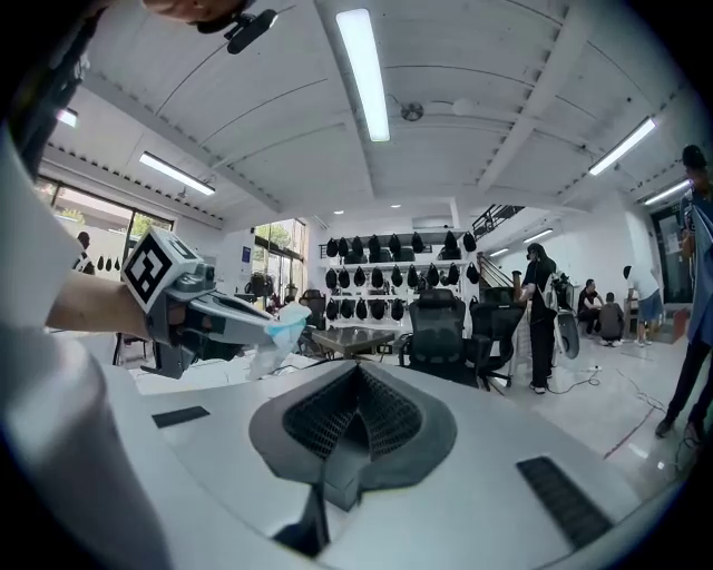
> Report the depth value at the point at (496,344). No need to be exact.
127 cm.
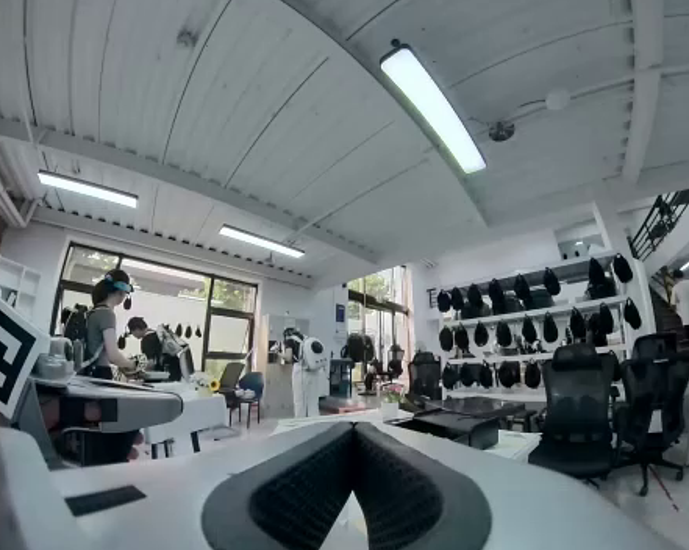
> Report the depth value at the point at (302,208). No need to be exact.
310 cm.
